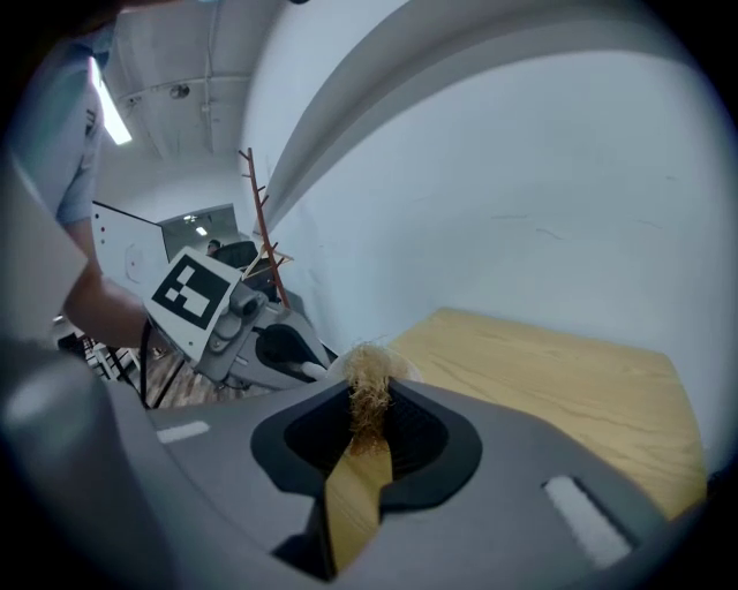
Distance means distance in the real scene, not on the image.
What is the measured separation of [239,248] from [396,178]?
0.99 m

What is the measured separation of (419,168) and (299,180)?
811 millimetres

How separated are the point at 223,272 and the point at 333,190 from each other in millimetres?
682

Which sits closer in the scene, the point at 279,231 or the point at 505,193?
the point at 505,193

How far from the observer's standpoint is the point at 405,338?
1.273 ft

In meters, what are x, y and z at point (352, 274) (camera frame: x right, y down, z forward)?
(-0.089, -0.078, 0.790)

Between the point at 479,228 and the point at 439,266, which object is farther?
the point at 439,266

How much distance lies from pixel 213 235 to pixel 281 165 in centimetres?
387.5

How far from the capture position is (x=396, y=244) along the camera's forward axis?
540mm

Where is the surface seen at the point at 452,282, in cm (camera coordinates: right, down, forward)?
(21.5, -2.4, 44.0)

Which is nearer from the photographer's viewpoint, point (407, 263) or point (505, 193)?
point (505, 193)

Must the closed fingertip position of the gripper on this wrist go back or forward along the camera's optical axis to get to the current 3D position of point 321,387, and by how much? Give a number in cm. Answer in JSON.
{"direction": "back", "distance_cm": 2.1}

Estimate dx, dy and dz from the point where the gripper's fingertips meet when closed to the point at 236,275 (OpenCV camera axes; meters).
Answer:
(-0.127, -0.069, 0.041)

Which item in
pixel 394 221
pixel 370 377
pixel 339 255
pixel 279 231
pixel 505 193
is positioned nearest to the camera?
pixel 370 377

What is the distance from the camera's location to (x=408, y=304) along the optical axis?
589 mm

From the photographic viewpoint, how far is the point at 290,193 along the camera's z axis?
1.03m

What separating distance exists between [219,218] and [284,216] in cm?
320.5

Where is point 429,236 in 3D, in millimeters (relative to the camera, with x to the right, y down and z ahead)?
(155, -148, 444)

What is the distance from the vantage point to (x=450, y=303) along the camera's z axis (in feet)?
1.52

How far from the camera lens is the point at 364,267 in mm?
703

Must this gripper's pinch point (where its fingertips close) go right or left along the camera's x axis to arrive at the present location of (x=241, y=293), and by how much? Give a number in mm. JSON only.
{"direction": "left", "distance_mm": 120}

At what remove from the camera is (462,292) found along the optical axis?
1.394ft

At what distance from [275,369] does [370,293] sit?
1.930ft

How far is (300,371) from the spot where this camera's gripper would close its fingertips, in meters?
0.10

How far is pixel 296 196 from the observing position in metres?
0.97

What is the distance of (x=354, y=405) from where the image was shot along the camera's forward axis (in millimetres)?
87

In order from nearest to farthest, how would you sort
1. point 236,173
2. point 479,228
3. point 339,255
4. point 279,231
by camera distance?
point 479,228 → point 339,255 → point 279,231 → point 236,173
